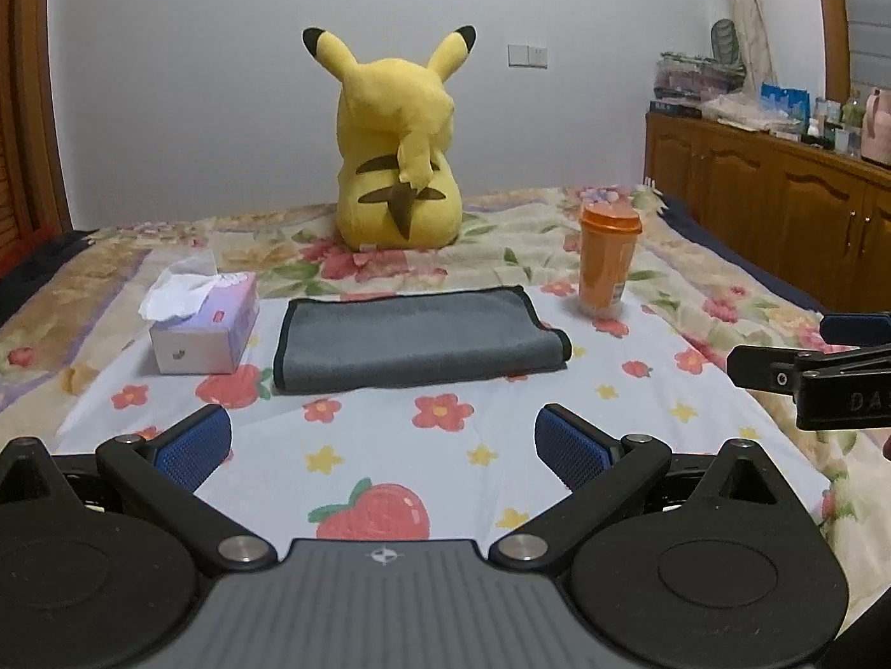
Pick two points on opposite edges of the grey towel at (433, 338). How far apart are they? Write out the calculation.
Physical span ≈ 29.8 cm
Endpoints: (277, 348), (562, 331)
Span in the image = √((562 − 277)² + (348 − 331)²) = 286 px
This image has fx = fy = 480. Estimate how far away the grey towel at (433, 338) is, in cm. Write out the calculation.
Depth = focal length × physical span / span in the image = 480 × 29.8 / 286 = 50.0 cm
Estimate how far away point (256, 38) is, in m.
1.525
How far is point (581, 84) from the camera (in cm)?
169.8
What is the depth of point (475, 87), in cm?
168.6
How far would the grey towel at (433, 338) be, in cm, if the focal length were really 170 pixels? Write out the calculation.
Depth = focal length × physical span / span in the image = 170 × 29.8 / 286 = 17.7 cm
